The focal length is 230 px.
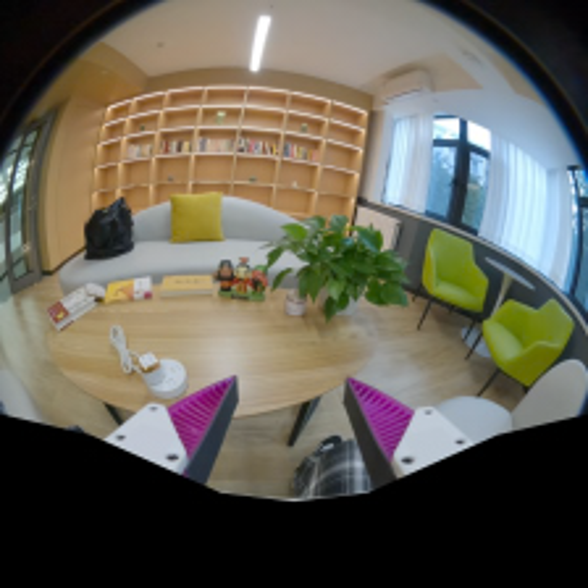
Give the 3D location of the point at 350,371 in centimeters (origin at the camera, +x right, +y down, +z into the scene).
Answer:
(14.5, 20.2, 55.9)

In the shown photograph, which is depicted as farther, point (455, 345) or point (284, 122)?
point (284, 122)

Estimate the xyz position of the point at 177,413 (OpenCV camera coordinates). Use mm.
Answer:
(-60, 62, 95)

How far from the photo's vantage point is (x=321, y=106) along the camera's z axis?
2.360 m

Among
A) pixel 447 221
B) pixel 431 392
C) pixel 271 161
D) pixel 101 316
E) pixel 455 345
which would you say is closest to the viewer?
pixel 101 316

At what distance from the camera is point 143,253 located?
3.912 ft

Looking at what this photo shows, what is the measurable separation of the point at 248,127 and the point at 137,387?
117.91 inches

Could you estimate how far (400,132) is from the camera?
2.389 m

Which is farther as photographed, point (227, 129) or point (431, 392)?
point (227, 129)

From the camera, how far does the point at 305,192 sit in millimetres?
3074

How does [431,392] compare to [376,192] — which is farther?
[376,192]

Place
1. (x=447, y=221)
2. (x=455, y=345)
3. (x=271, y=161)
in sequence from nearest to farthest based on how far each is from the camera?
(x=455, y=345) < (x=447, y=221) < (x=271, y=161)

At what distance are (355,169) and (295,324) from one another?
3.044 meters

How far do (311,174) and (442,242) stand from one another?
205.9 cm

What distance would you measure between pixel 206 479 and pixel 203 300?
0.749 metres

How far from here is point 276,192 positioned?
2.941 meters

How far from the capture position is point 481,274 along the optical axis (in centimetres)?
151.3

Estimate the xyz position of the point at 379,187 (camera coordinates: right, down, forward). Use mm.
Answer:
(1182, -1469, 2806)

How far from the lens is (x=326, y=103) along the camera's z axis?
7.358 ft

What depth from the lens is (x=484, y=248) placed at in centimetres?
162.0

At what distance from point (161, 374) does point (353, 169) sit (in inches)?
135.62

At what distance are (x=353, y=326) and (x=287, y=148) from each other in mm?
2839

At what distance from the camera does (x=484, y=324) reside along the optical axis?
1121 millimetres
